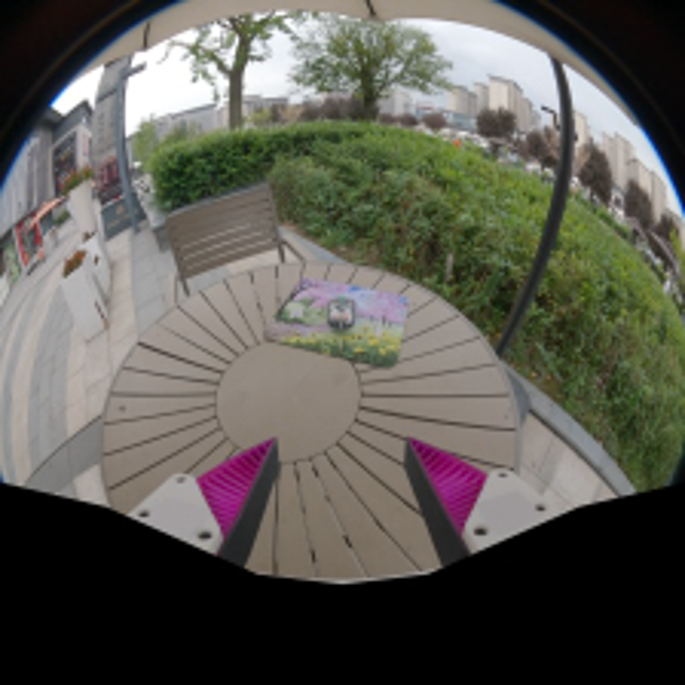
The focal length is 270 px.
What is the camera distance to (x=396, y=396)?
43.4 centimetres

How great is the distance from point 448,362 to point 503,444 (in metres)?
0.191

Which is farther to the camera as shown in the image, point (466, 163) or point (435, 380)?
point (466, 163)

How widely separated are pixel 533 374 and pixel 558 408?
0.285 m

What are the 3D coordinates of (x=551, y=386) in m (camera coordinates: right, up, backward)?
(1.277, -0.277, -1.238)

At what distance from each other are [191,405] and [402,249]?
72.04 inches

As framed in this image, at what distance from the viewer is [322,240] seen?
2.394 metres

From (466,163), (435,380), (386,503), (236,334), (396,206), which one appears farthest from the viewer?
(466,163)

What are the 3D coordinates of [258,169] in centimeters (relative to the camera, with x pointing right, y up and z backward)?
(-115.3, 234.6, -296.8)

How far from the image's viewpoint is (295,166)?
7.527ft

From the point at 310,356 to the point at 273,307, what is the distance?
169mm

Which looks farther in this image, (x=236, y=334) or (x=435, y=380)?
(x=236, y=334)

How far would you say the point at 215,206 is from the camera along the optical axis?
0.945m

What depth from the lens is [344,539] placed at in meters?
0.278

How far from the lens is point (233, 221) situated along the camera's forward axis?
1008 mm

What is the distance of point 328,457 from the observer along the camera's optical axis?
1.196 ft

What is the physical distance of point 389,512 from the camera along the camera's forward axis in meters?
0.303

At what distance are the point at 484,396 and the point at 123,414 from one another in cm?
69.4

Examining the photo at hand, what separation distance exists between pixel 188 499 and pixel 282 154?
4.025 meters

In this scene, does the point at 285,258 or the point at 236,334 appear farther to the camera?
the point at 285,258

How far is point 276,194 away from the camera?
268.5cm

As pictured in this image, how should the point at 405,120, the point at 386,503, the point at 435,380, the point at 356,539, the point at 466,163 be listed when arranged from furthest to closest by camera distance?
the point at 405,120 > the point at 466,163 > the point at 435,380 > the point at 386,503 > the point at 356,539

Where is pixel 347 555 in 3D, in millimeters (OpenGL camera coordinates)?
(5, -276, -262)
